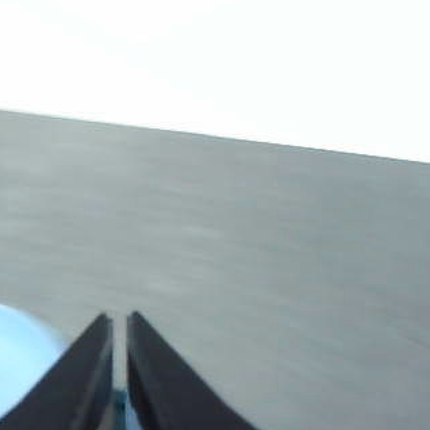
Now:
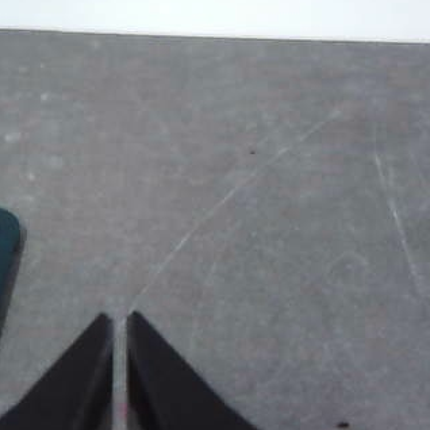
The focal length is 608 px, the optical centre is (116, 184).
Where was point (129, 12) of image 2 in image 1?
[305, 129]
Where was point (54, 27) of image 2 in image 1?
[224, 135]
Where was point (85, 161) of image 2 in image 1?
[253, 339]
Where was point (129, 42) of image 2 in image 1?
[301, 160]
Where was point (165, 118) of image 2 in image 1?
[340, 283]
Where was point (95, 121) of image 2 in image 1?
[264, 278]
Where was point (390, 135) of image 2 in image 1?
out of view
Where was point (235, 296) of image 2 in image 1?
out of view
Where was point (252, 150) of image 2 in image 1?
out of view
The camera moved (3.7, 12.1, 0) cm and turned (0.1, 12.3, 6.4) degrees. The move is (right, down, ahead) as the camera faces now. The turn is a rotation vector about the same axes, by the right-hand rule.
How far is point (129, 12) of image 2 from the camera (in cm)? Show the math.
Match in image 1: (305, 129)
Lens distortion: small
Without the rotation = (305, 129) rotated by (-0.1, -12.3, -6.4) degrees = (162, 120)
Shift in y = 120 − 12 = 108 px
Pixels from centre = 120 − 184 = -64 px
Depth = (focal length × move down − pixels from centre × move ahead) / shift = (608 × 12.1 − (-64) × 0) / 108 = (7356.8 − 0) / 108 = 7356.8 / 108 = 68.1 cm
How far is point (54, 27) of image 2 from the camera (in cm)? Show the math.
Match in image 1: (224, 135)
Lens distortion: small
Without the rotation = (224, 135) rotated by (-0.1, -12.3, -6.4) degrees = (87, 132)
Shift in y = 132 − 27 = 105 px
Pixels from centre = 132 − 184 = -52 px
Depth = (focal length × move down − pixels from centre × move ahead) / shift = (608 × 12.1 − (-52) × 0) / 105 = (7356.8 − 0) / 105 = 7356.8 / 105 = 70.1 cm
